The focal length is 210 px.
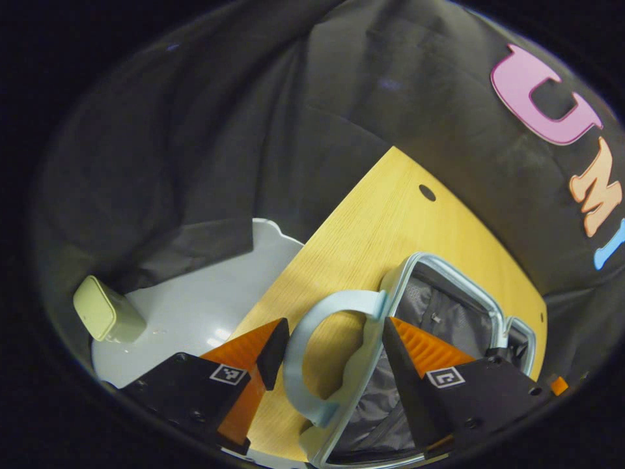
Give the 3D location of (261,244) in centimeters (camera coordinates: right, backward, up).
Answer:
(-23.4, -92.9, -5.1)

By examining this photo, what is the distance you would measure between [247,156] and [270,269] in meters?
0.538

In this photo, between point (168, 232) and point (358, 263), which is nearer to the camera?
point (358, 263)

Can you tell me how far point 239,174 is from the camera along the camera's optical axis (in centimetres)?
61.7

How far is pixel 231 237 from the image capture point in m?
0.797

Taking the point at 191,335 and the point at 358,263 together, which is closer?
the point at 358,263

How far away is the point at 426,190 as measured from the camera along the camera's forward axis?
433 mm

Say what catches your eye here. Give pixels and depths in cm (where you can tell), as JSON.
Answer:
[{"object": "suitcase", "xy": [444, 306], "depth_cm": 20.6}, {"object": "small pale green box", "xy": [106, 318]}, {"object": "looped handle", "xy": [293, 362], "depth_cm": 11.6}]

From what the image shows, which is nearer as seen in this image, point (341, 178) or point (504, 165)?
point (504, 165)

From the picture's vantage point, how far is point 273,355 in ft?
0.330

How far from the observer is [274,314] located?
16.9 centimetres

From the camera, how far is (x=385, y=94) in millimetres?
392

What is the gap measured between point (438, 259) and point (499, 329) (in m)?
0.180

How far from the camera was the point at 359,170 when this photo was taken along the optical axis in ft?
2.006

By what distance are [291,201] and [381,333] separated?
728 millimetres

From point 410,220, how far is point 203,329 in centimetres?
81.5

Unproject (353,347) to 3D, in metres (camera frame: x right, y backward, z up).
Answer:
(0.036, -0.170, -0.123)

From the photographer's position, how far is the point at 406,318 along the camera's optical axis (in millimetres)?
188
